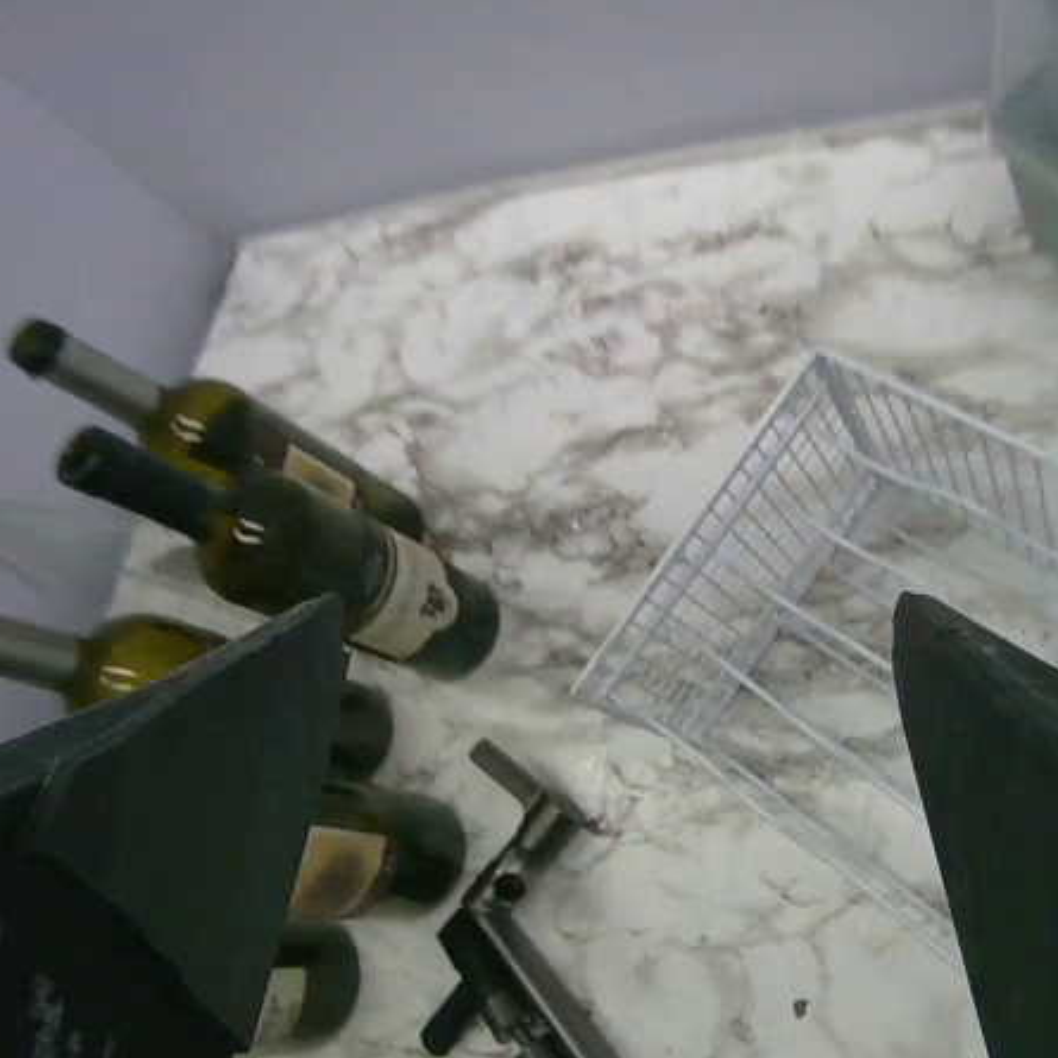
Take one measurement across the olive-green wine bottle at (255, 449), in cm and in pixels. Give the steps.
True size ~ 29.0 cm
Edge pixels: (18, 331), (424, 534)
Size in pixels = sqrt((424 - 18)**2 + (534 - 331)**2) = 454 px
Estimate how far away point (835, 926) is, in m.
0.478
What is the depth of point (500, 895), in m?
0.496
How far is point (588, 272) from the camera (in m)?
0.731
